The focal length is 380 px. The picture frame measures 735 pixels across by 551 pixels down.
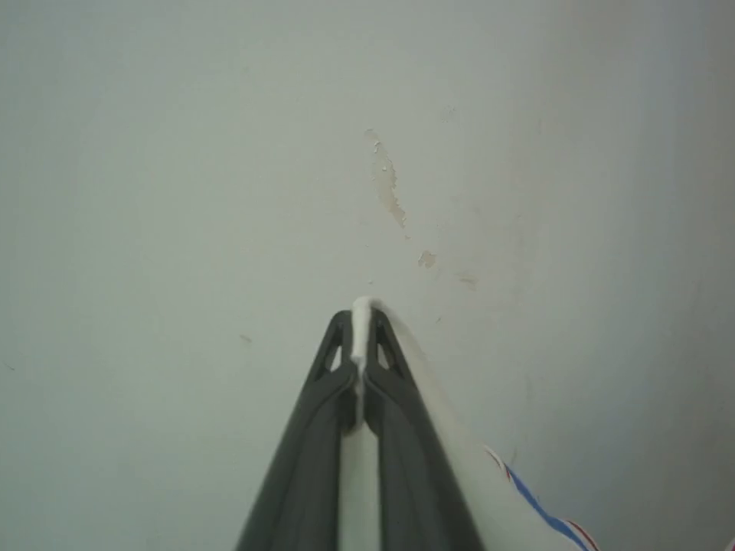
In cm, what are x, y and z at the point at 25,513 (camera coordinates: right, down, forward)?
(-32.2, 22.5, 34.5)

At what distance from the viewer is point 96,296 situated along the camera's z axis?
36.8cm

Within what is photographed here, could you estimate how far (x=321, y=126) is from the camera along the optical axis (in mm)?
376

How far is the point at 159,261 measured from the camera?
37.4 cm

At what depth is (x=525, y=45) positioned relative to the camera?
1.231 feet

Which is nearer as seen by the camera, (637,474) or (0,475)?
(0,475)

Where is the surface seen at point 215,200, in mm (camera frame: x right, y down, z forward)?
(-152, -75, 376)

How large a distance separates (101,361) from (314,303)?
212mm

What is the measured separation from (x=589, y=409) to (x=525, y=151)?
275mm

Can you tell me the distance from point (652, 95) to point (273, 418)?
0.51 meters

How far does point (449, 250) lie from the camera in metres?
0.38

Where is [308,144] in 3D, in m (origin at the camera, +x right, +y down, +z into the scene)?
(-0.060, -0.131, 0.376)

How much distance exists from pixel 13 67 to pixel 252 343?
0.36m

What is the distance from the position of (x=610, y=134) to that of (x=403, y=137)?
0.696 ft

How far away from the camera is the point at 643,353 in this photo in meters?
0.39

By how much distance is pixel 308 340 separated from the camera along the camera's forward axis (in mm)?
382

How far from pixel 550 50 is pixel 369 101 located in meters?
0.20

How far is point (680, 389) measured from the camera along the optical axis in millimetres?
399

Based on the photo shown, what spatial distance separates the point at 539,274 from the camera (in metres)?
0.37
